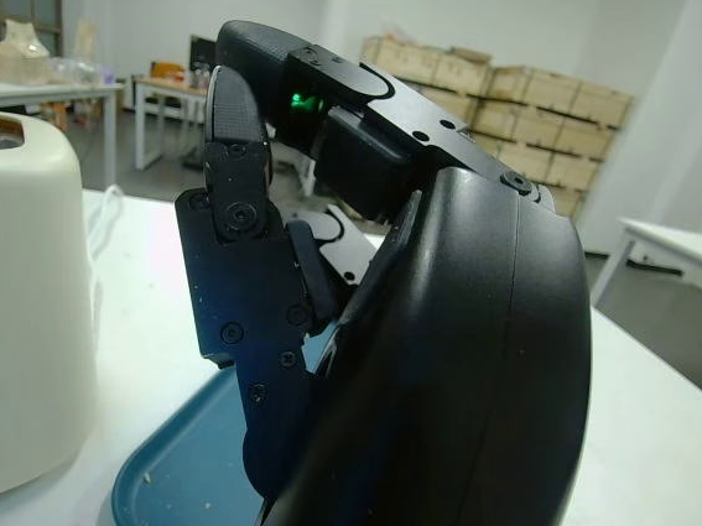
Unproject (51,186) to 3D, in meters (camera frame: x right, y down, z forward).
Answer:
(-0.118, -0.030, 0.139)

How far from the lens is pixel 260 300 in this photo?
0.08m

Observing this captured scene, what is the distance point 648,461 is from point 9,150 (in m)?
0.49

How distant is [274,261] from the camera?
78mm

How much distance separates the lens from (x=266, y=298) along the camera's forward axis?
7.7 cm

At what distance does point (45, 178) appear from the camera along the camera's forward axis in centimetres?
13.6

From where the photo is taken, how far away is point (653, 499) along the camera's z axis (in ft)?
0.98

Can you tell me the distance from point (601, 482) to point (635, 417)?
0.412ft

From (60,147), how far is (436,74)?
267.9 cm

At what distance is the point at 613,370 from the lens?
0.46 m

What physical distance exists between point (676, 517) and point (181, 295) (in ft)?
1.49

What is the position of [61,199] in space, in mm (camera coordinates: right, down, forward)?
(-118, -26, 144)

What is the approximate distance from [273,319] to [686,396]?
0.57 metres

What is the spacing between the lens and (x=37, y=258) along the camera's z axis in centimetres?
14.1

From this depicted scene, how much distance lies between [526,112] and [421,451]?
2.69 metres

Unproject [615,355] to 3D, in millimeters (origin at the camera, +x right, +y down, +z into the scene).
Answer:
(337, 118, 496)

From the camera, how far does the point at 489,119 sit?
2.52 meters

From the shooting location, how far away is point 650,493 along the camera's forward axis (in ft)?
1.00
